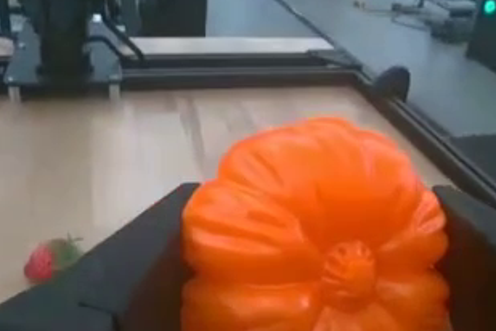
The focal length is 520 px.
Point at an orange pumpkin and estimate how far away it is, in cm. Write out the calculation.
Position in the image: (315, 238)
Edges: (191, 265), (433, 269)
Apparent size = sqrt((433 - 191)^2 + (269 - 265)^2) = 242 px
True size ≈ 4.1 cm
Distance = focal length * true size / apparent size = 520 * 4.1 / 242 = 8.8 cm
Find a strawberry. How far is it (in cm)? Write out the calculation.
Position in the image: (55, 254)
Edges: (24, 275), (76, 240)
Apparent size = sqrt((76 - 24)^2 + (275 - 240)^2) = 63 px
True size ≈ 3.9 cm
Distance = focal length * true size / apparent size = 520 * 3.9 / 63 = 32.2 cm
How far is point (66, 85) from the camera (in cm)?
58.4
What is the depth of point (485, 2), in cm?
333.7
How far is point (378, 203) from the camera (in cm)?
8.4
